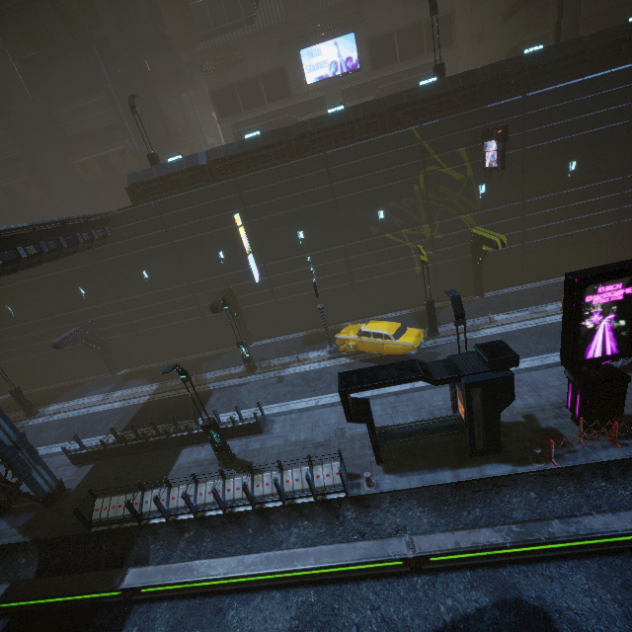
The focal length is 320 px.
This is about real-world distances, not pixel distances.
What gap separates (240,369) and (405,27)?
33921 mm

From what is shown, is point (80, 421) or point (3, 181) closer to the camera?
point (80, 421)

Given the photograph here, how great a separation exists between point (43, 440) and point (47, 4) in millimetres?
35371

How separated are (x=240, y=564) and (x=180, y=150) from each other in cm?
3981

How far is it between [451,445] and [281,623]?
8071 mm

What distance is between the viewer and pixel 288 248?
22734 millimetres

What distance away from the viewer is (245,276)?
23469 millimetres

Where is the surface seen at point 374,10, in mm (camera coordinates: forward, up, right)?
(28703, 27761, 5337)

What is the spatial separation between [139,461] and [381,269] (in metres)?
18.7

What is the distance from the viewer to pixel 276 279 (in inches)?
925

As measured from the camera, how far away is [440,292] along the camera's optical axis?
77.6 feet

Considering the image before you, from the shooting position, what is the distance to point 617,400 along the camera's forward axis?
10836 mm

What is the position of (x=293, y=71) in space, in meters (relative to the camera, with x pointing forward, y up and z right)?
(30.72, 23.76, -2.16)

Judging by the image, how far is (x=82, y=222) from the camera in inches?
773

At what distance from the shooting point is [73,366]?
2759cm

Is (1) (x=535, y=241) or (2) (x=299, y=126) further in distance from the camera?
(1) (x=535, y=241)

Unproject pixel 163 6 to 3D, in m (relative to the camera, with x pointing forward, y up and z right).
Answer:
(31.50, 30.86, -15.21)

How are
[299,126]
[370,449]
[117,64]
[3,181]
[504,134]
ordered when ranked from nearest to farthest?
[370,449] < [504,134] < [299,126] < [117,64] < [3,181]

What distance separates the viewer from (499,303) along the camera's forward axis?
21.4 meters

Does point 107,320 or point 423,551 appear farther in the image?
point 107,320

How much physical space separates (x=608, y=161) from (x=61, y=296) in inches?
1559

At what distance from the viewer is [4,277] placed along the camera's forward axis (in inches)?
954

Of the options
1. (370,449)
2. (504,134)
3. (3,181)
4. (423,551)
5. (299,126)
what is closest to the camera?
(423,551)
